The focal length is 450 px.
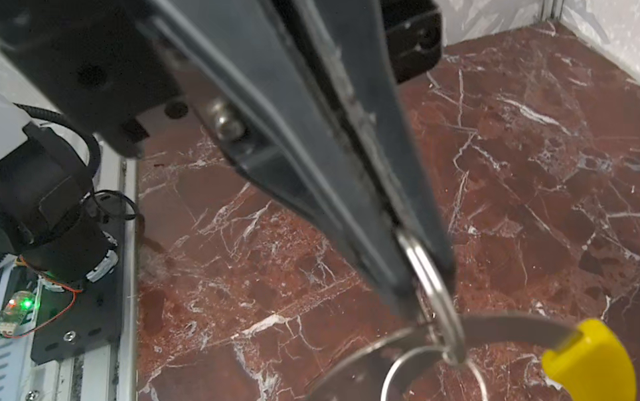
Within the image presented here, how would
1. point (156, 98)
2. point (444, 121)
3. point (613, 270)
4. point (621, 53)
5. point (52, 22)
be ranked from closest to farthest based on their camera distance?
point (52, 22), point (156, 98), point (613, 270), point (444, 121), point (621, 53)

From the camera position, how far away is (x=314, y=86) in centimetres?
7.7

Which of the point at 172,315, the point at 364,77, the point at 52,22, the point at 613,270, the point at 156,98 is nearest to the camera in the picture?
the point at 364,77

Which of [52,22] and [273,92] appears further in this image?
[52,22]

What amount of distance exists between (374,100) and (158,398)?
0.410 meters

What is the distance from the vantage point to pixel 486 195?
499mm

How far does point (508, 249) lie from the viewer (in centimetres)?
44.1

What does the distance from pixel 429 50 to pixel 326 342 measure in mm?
327

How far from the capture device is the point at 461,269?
0.437m

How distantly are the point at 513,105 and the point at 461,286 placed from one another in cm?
30.9

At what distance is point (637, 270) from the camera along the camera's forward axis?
0.390m

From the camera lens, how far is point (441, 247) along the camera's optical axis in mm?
70

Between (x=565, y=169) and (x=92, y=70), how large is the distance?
52.1cm

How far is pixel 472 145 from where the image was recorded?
0.562m

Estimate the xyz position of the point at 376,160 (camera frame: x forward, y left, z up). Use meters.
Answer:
(0.073, -0.009, 0.006)

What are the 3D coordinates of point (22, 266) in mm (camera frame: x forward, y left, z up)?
(540, 291, -65)

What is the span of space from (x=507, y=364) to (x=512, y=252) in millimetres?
121

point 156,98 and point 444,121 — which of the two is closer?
point 156,98

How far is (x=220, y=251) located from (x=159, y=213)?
0.104 meters

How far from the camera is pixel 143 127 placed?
0.451ft

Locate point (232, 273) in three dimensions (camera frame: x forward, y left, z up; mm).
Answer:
(497, 85, -72)

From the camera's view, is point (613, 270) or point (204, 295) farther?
point (204, 295)

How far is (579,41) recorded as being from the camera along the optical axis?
2.276 ft
